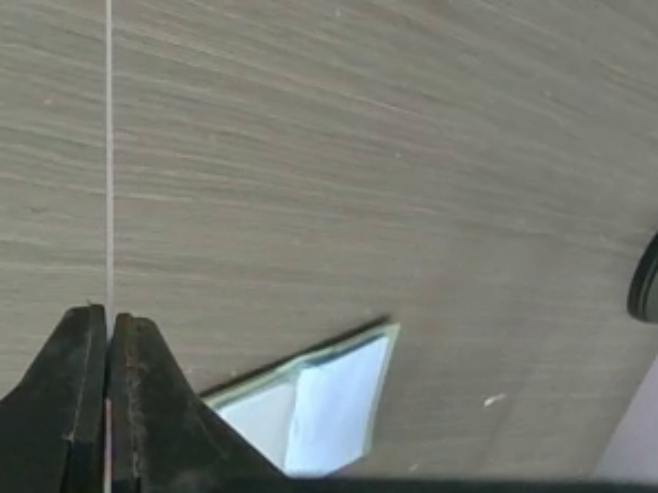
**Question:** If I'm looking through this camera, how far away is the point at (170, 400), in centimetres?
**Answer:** 9.9 centimetres.

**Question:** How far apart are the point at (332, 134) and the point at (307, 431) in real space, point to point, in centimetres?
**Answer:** 19.8 centimetres.

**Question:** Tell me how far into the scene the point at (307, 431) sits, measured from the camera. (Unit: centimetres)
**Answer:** 59.5 centimetres.

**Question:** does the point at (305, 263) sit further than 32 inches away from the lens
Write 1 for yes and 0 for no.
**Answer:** 0

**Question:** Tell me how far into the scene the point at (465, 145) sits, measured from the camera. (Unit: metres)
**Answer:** 0.587 metres.

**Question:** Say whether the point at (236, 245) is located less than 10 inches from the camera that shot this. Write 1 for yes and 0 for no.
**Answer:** 0

